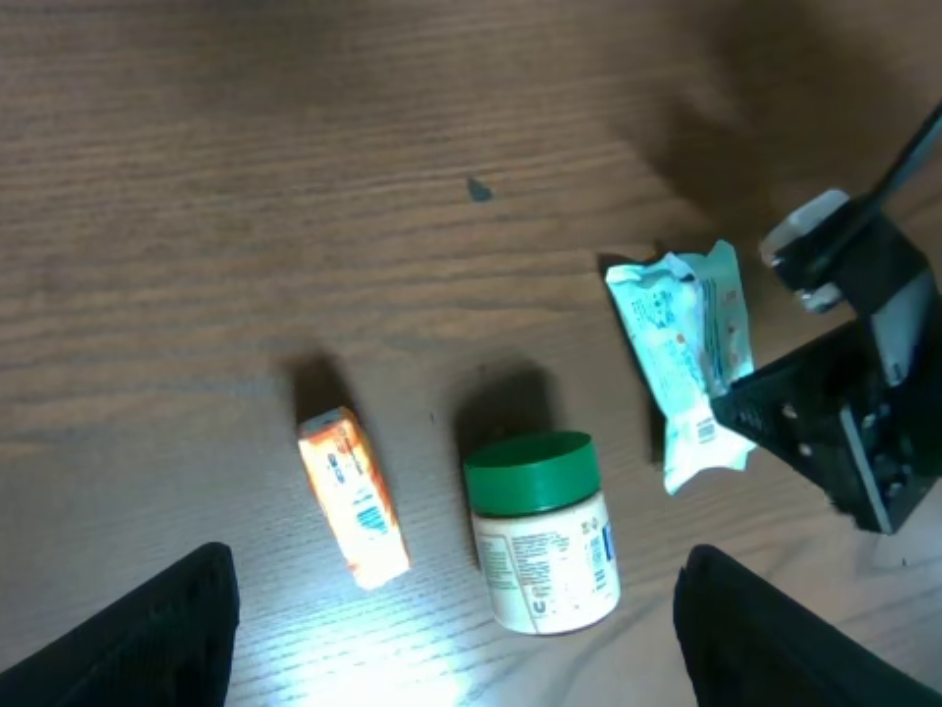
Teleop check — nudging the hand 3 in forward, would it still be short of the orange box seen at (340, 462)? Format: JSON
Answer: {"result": true}
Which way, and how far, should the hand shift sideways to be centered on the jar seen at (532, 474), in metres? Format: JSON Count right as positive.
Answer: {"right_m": 0.037}
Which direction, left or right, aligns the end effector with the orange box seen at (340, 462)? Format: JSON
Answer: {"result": "left"}
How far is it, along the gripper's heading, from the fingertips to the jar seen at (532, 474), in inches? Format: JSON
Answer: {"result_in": 6.5}
